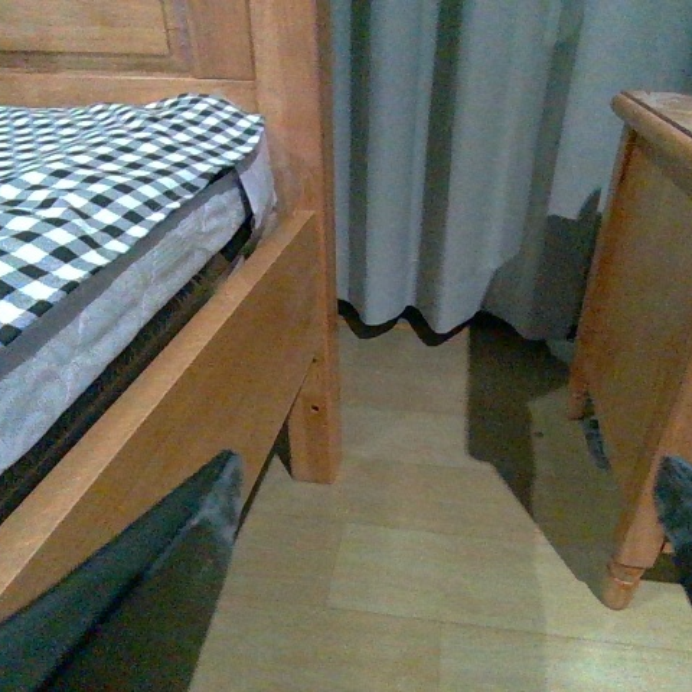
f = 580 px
Is it a move to the right to line the TCP up with the checked mattress @ (64,189)?
nope

Tool tip moves 9.4 cm along its heading. Still short of the checked mattress @ (64,189) afterwards?
yep

